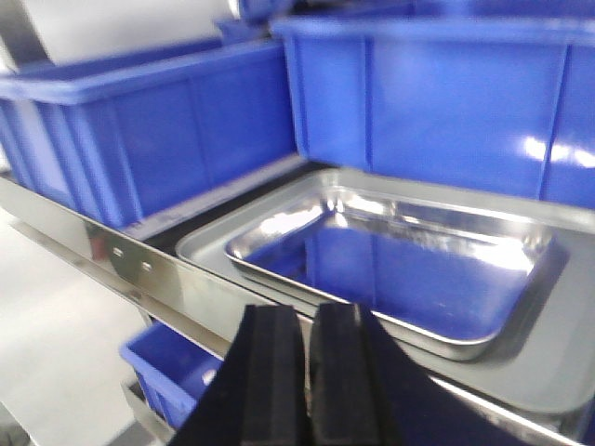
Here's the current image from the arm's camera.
Is the spot at pixel (504,408) out past 4.2 inches from the camera? Write 1 for yes and 0 for no.
1

Which is the far one, the spot at pixel (493,334) or the spot at pixel (467,304)?
spot at pixel (467,304)

For this photo, is the spot at pixel (259,225) or the spot at pixel (151,360) closer to the camera?
spot at pixel (259,225)

Which is farther away in this picture, the spot at pixel (376,396) or the spot at pixel (73,230)?
spot at pixel (73,230)

